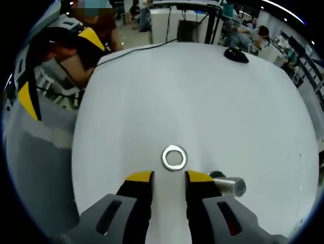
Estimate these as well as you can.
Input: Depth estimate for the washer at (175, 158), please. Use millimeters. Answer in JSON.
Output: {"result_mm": 142}
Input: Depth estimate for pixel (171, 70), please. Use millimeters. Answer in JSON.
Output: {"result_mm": 220}
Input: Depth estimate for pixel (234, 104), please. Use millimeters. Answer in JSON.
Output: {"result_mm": 180}
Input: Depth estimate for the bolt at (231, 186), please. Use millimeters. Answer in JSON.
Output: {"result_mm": 68}
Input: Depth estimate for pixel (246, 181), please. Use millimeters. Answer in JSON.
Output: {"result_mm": 118}
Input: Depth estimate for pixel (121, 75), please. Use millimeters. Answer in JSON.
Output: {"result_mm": 219}
